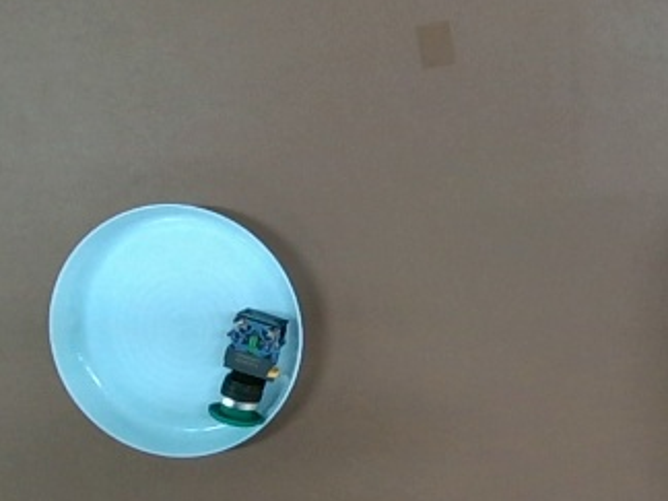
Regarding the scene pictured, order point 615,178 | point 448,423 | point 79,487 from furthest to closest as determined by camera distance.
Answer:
point 79,487, point 448,423, point 615,178

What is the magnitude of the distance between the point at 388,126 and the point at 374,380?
0.607ft

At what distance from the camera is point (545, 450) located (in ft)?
1.88

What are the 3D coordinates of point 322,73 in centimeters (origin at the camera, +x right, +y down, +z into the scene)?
(-0.7, -12.5, 57.3)

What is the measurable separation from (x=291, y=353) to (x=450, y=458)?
14.1cm

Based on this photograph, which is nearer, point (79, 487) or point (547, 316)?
point (547, 316)

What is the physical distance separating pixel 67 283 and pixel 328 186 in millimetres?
204

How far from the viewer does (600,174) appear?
0.54 metres

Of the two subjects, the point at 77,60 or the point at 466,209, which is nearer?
the point at 466,209

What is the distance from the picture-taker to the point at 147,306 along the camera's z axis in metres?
0.61

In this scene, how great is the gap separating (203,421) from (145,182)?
0.18 m

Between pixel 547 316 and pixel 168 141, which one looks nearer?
pixel 547 316

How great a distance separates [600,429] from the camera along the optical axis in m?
0.56

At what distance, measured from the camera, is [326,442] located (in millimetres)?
603

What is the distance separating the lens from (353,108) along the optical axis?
1.875 ft

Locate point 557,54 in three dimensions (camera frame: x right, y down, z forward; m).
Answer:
(0.155, -0.136, 0.539)

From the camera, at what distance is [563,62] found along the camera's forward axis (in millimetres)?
539

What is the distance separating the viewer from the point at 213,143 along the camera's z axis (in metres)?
0.59

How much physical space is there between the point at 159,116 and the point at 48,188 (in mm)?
101

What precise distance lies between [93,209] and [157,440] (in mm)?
176

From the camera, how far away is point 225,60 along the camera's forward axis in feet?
1.92

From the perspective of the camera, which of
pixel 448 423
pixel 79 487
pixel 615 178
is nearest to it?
pixel 615 178

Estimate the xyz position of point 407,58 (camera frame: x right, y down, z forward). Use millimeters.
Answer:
(52, -135, 560)
